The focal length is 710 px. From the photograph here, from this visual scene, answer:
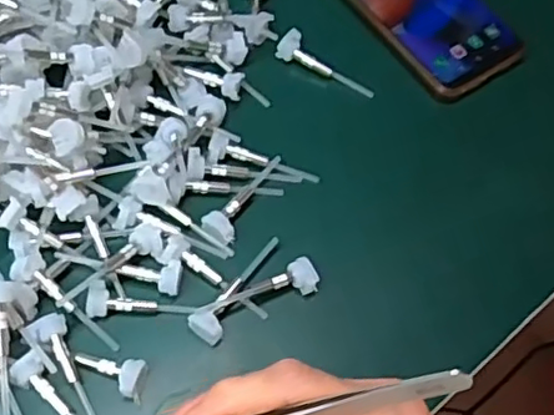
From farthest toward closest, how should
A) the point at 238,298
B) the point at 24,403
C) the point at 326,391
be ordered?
1. the point at 238,298
2. the point at 24,403
3. the point at 326,391

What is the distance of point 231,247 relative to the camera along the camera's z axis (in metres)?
0.39

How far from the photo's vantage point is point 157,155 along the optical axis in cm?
40.0

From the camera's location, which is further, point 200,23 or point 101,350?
point 200,23

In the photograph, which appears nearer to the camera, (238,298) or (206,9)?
(238,298)

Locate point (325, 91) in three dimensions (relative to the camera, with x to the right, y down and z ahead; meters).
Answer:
(0.030, -0.072, 0.447)

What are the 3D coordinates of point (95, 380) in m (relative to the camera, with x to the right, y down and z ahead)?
(-0.091, 0.087, 0.352)

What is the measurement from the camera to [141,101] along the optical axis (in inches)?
16.73

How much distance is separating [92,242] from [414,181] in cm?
18.9

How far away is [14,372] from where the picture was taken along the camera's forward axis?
340 mm

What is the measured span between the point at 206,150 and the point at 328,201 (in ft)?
0.25

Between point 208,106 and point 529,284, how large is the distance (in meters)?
0.21

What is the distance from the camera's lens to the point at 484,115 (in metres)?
0.45

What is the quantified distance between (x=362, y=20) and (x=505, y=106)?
0.11 meters

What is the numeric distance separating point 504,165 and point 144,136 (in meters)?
0.21

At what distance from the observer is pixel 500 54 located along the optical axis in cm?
46.0

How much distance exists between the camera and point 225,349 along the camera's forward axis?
0.37 m

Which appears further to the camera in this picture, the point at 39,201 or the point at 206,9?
the point at 206,9

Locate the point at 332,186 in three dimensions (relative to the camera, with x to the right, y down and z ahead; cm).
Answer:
(3.2, -1.2, 41.4)

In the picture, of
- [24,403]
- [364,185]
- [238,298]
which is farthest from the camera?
[364,185]

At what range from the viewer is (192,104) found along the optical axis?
42.6 cm

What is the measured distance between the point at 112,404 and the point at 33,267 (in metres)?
0.08

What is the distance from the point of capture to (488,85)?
45.3 centimetres
